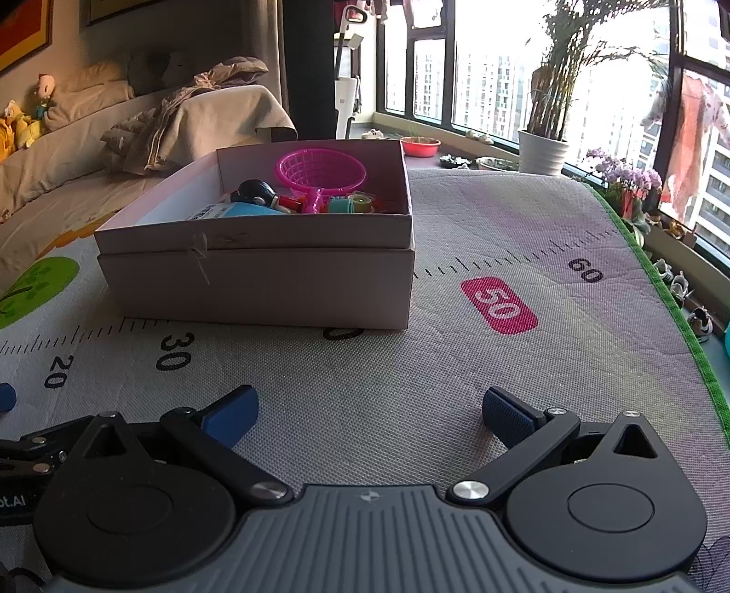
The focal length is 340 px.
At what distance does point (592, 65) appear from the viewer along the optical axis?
128.9 centimetres

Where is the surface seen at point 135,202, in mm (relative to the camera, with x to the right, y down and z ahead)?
(-150, -62, 181)

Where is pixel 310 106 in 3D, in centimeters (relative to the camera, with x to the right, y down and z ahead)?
(-23.2, -80.1, 127.9)

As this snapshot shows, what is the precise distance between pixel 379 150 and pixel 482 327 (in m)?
0.19

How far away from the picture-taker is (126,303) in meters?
0.18

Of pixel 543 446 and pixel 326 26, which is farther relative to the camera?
pixel 326 26

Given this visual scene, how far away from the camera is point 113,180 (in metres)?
0.82

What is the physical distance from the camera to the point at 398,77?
3220 mm

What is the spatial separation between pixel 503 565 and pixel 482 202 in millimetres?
340

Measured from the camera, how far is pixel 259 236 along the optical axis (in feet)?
0.48

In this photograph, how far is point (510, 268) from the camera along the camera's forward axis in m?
0.24

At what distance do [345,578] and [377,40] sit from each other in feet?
14.59

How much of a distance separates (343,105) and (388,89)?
2424 mm

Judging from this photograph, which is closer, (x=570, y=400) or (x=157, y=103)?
(x=570, y=400)

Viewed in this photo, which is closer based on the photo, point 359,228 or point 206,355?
point 359,228

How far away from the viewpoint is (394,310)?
0.560 ft

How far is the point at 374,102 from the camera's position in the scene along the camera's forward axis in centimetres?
369.0

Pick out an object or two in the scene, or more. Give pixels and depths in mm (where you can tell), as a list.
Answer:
- potted plant [545, 149]: 1555 mm
- ruler-printed mat [457, 375]: 163 mm
- sofa [89, 149]
- pink plastic basket [322, 172]: 273 mm
- pale pink box [255, 283]: 159 mm
